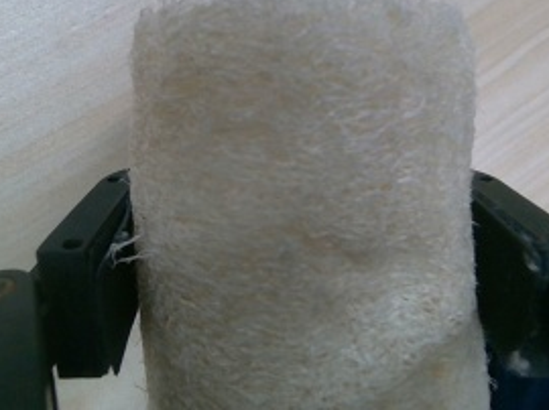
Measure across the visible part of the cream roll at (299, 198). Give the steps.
Actual size ≈ 5.4 cm
Opposite edges: (134, 206), (467, 191)
Apparent size = √((467 − 134)² + (206 − 191)²) = 333 px
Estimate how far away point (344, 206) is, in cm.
6.4
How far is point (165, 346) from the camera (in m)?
0.07
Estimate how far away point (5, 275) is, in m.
0.07
